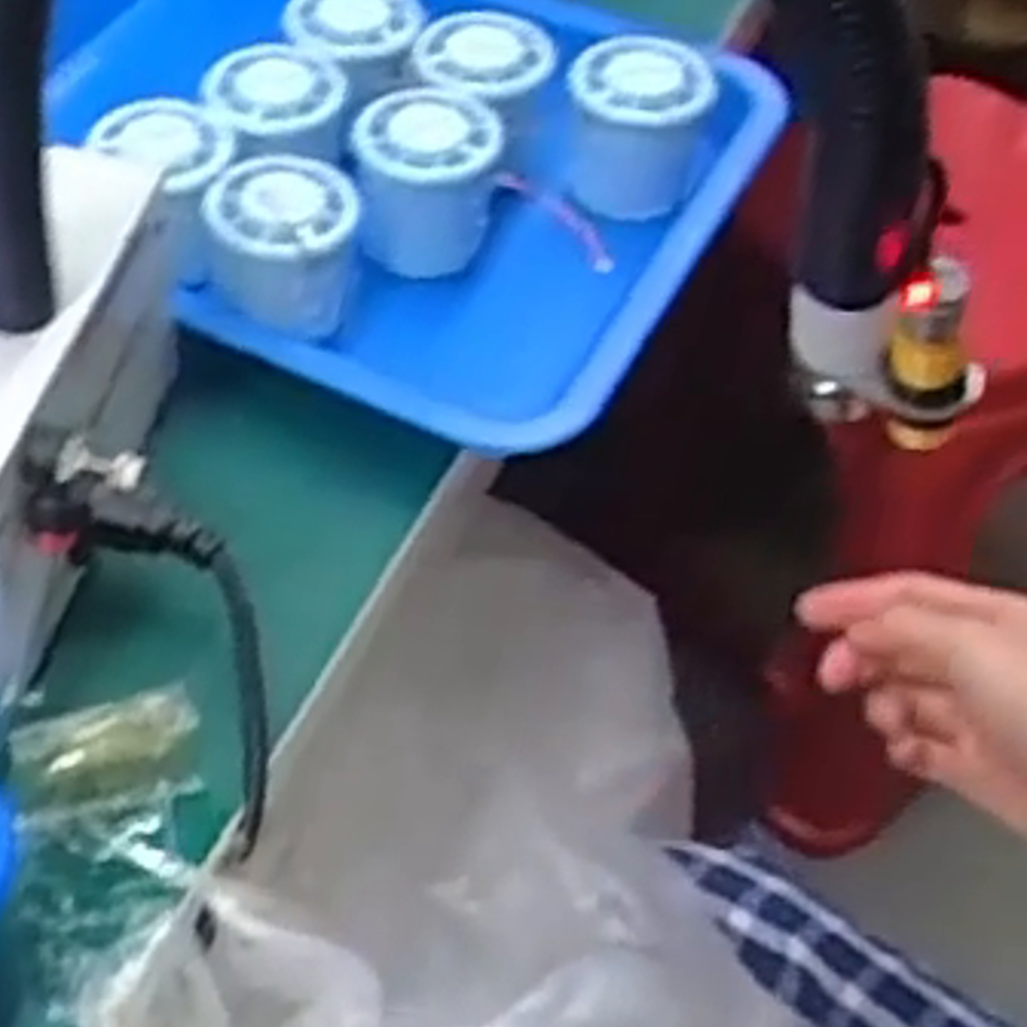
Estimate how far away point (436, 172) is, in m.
0.669
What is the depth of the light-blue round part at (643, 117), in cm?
71.8
